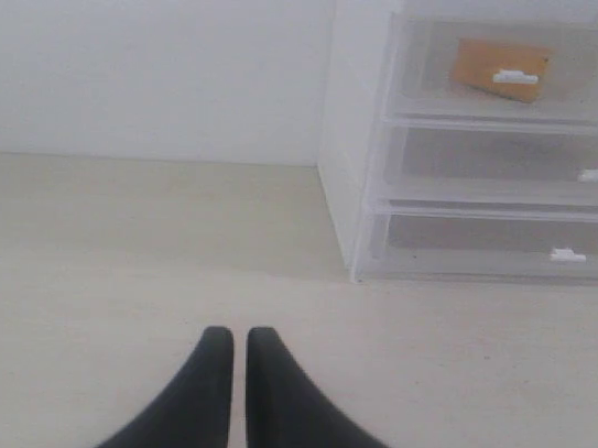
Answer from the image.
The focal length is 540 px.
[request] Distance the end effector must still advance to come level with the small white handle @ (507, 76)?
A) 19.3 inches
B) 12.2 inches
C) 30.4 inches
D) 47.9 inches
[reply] B)
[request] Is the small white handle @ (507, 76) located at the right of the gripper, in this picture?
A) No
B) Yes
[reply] B)
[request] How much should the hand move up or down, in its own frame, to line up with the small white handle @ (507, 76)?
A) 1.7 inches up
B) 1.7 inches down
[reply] A)
